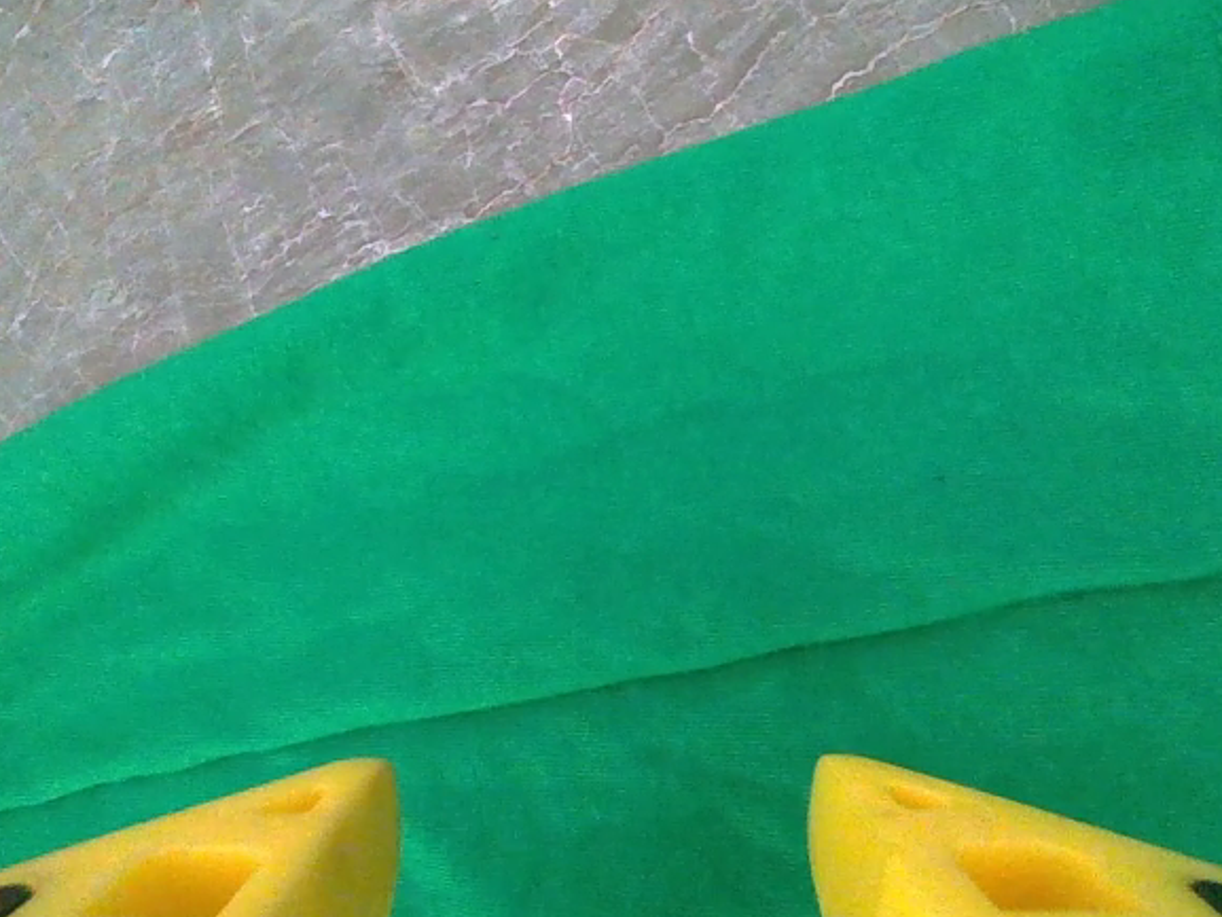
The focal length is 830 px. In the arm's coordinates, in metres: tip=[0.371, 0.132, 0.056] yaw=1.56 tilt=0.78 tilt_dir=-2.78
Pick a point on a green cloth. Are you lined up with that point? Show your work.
Green cloth: pixel (837, 428)
Spot straight below the gripper: (682, 771)
Gap right in the picture ≈ 0.026 m
Gap up in the picture ≈ 0.052 m
Picture right, in the arm's axes = (cos(yaw), sin(yaw)) = (cos(1.56), sin(1.56)) = (0.011, 1.000)
Picture up, in the arm's axes = (-sin(yaw), cos(yaw)) = (-1.000, 0.011)
Move = gap right · picture right + gap up · picture up = 0.026 · (0.011, 1.000) + 0.052 · (-1.000, 0.011) = (-0.052, 0.027) m
New position = tip + move = (0.371, 0.132) + (-0.052, 0.027) = (0.319, 0.159) m
Length of the move = √((-0.052)² + 0.027²) = 0.059 m
Lined up (within 0.02 m)? 0.059 ≥ 0.02, so no
